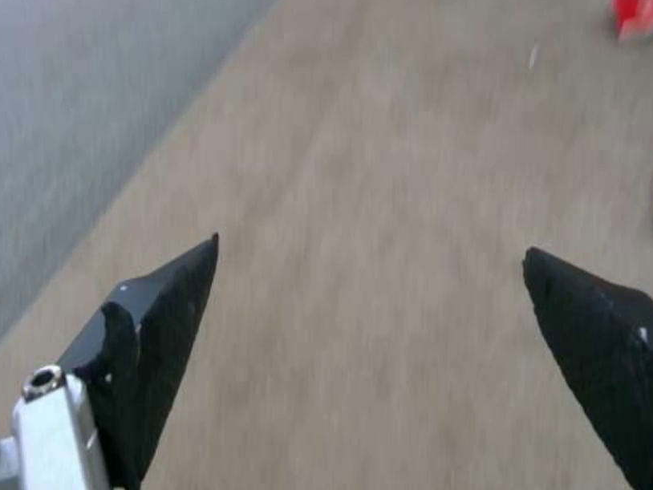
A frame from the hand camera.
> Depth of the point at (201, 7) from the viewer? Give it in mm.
Estimated at 1227 mm.
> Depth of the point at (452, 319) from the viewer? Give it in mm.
Estimated at 500 mm.
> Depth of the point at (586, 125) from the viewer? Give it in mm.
Estimated at 664 mm.
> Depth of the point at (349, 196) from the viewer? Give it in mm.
Estimated at 651 mm.
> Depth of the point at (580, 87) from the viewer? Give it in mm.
Estimated at 729 mm.
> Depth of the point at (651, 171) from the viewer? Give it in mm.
Estimated at 586 mm.
